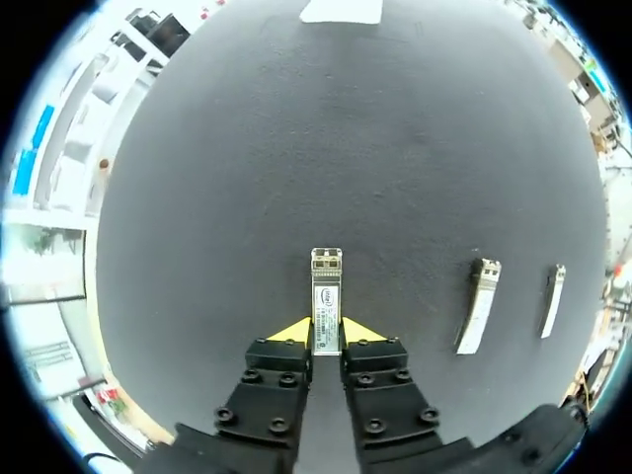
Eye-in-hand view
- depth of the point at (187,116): 127mm.
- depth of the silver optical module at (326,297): 94mm.
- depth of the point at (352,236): 104mm.
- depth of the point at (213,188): 117mm.
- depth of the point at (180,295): 115mm.
